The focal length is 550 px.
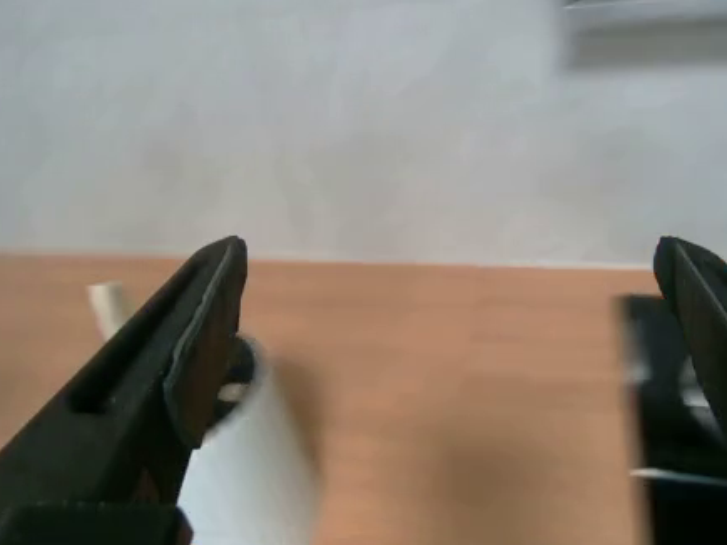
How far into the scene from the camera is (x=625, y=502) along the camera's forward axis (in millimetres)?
510

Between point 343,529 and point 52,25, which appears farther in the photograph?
point 52,25

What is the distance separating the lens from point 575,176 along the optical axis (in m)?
0.74

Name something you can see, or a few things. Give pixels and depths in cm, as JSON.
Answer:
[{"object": "holder", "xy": [258, 450], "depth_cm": 44.4}, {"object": "hob", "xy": [687, 515], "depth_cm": 48.5}]

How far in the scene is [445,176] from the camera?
80.5 centimetres

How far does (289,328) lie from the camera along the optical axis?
849 millimetres

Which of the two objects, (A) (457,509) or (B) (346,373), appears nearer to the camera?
(A) (457,509)

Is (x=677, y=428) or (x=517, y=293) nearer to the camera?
(x=677, y=428)

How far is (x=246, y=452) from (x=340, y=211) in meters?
0.53

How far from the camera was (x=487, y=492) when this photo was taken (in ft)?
1.80

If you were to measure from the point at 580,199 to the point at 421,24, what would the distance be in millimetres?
328

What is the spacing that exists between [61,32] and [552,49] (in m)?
0.74

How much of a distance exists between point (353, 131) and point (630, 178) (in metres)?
0.40

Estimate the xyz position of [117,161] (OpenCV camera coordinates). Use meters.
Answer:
(-0.430, -0.197, 0.992)

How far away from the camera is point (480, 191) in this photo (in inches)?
31.51

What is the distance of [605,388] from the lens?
0.63 m

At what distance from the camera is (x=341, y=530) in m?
0.55

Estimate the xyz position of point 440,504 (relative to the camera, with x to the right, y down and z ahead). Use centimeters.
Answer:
(7.8, 23.4, 54.8)
